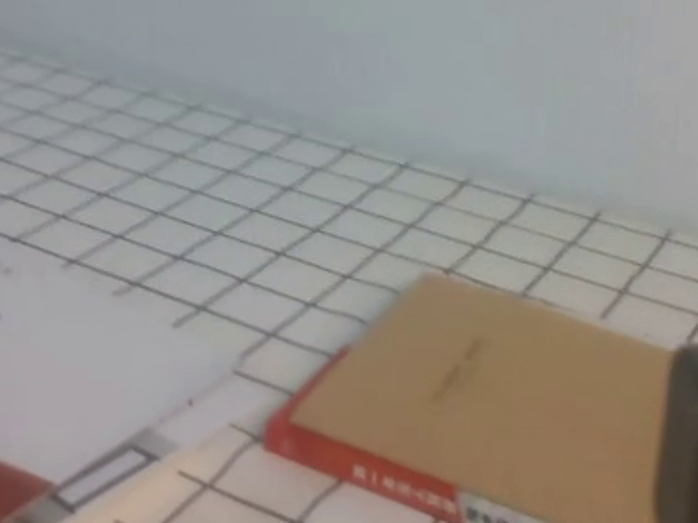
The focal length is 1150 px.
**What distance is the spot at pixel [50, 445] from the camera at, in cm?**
Roughly 47.6 cm.

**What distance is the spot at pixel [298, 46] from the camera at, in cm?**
Roughly 84.2 cm.

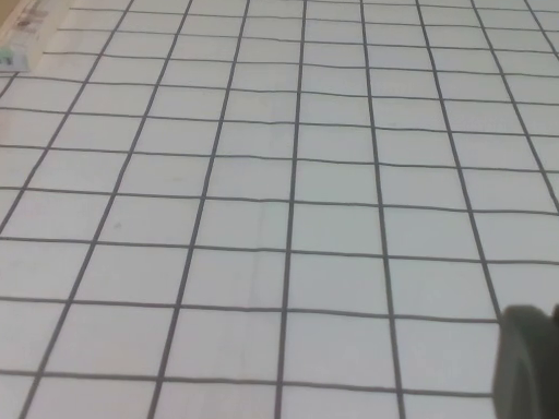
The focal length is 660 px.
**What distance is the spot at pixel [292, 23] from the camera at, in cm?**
Roughly 52.9 cm.

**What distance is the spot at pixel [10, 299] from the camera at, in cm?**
Roughly 29.9 cm.

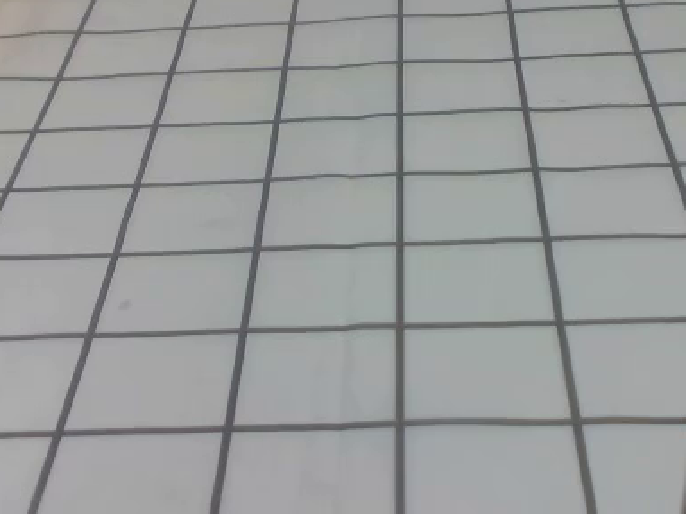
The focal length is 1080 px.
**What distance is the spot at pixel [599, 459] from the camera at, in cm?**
Roughly 28.1 cm.

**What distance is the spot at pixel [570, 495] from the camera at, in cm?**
Roughly 27.4 cm.

